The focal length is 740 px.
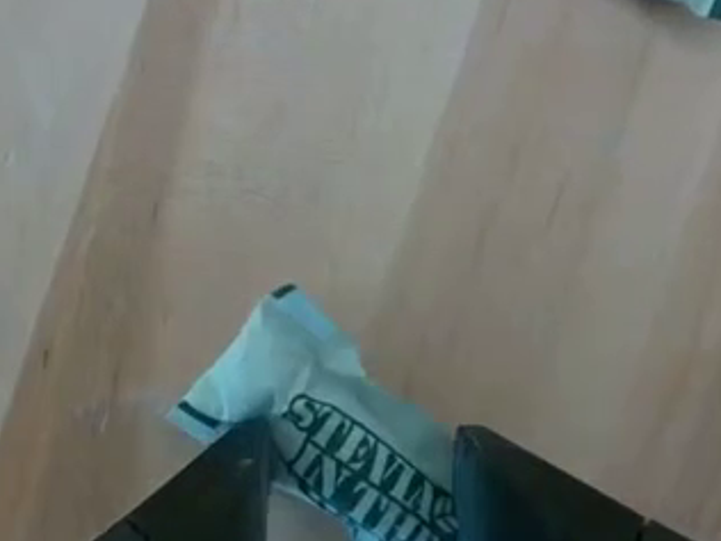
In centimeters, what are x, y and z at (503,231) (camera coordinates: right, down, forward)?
(2.1, -0.6, 11.4)

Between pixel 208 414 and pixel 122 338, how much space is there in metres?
0.016

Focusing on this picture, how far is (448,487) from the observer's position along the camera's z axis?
107 mm

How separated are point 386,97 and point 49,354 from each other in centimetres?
6.0

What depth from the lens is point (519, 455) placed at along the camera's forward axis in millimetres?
95

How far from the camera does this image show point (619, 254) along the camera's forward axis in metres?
0.119

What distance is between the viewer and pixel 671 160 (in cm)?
12.0

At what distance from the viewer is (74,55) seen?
0.326 feet

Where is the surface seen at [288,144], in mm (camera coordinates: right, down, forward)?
(-10, -18, 106)

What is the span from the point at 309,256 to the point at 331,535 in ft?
0.137

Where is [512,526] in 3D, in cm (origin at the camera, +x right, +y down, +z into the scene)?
(1.7, 2.9, 8.3)

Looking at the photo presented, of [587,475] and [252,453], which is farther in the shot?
[587,475]

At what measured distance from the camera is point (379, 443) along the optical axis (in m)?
0.104

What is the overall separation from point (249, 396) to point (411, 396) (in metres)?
0.025

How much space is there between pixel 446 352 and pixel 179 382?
4.0 centimetres

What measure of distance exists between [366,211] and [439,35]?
28 mm

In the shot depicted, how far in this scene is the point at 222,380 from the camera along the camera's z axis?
0.101m

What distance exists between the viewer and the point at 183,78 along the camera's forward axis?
103mm

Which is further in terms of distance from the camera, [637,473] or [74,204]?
[637,473]

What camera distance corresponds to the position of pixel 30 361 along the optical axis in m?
0.098
